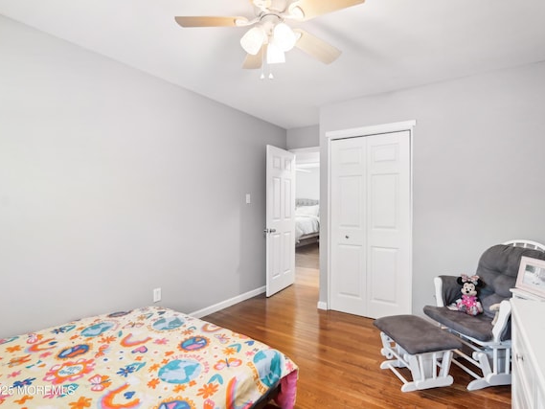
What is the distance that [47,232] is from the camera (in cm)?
208

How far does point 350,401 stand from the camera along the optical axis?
1.79 meters

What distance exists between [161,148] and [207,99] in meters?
0.90

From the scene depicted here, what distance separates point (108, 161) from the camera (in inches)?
94.6

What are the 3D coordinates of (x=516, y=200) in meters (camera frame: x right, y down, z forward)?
(2.21, -0.04, 2.36)

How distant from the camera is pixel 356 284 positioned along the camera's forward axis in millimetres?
3212

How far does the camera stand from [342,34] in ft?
6.59

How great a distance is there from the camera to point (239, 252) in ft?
12.2

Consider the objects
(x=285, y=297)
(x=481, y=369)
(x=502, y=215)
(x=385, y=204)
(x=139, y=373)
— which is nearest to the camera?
(x=139, y=373)

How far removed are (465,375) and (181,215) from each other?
9.43 ft

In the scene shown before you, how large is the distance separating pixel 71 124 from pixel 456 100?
3431mm

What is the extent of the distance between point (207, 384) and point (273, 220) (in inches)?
106

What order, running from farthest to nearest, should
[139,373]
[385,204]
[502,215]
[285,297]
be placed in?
[285,297], [385,204], [502,215], [139,373]

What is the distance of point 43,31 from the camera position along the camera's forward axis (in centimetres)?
206

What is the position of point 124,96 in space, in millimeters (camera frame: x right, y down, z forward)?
(-1316, -971, 2517)

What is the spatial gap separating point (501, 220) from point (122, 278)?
11.4 ft

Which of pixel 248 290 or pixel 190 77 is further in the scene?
pixel 248 290

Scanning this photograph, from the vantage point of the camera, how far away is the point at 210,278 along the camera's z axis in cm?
331

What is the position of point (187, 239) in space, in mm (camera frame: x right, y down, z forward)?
(-928, 388, 3045)

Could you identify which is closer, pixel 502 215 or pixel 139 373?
pixel 139 373

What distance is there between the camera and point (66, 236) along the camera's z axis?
217 centimetres

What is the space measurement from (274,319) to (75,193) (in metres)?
2.29

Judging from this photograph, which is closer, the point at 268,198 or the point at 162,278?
the point at 162,278
